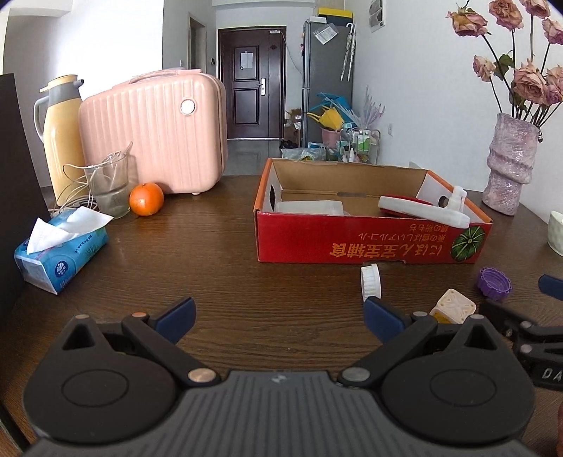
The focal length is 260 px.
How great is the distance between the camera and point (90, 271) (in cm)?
29.1

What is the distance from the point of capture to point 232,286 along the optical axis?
286 mm

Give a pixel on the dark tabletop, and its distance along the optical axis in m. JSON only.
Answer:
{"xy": [218, 253], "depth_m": 0.338}

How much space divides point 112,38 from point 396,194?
10.194 ft

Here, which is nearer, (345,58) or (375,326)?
(375,326)

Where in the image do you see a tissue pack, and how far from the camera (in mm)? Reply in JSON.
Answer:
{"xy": [62, 246], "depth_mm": 259}

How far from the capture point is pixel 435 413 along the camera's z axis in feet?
0.13

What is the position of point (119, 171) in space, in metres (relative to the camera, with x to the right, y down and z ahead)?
(-0.290, -0.113, 0.402)

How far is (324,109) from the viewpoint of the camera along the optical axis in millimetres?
2535

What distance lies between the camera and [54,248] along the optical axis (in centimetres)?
24.8

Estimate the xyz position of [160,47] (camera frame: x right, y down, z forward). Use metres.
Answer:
(-1.176, -1.848, 1.910)

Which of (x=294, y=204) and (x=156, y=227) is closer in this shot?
(x=294, y=204)

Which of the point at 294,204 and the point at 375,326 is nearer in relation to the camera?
the point at 375,326

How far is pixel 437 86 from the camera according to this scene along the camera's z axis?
1.01 m

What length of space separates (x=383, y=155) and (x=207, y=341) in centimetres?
195.9

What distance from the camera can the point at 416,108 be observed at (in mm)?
1278

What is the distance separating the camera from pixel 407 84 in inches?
52.40

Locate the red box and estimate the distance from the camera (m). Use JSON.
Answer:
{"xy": [369, 243], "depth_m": 0.299}

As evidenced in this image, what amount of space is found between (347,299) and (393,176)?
31.9 centimetres

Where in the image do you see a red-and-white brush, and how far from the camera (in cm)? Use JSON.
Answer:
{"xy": [422, 211], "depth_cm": 28.7}

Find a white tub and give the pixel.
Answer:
(310, 207)

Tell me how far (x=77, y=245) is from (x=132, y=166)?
8.62 inches
